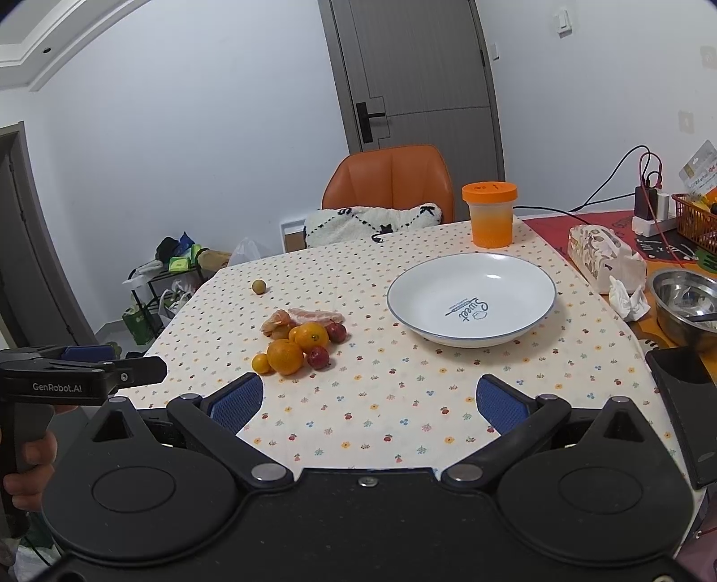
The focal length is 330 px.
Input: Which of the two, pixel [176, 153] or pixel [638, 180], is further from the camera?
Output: pixel [176, 153]
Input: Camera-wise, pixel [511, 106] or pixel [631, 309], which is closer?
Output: pixel [631, 309]
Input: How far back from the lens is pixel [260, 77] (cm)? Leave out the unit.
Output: 152.9
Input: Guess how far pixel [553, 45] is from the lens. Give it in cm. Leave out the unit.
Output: 86.5
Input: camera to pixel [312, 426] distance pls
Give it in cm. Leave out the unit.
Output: 29.7
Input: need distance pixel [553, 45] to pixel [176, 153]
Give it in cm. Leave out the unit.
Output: 208.2
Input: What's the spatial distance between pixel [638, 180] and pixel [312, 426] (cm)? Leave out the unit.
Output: 106.7
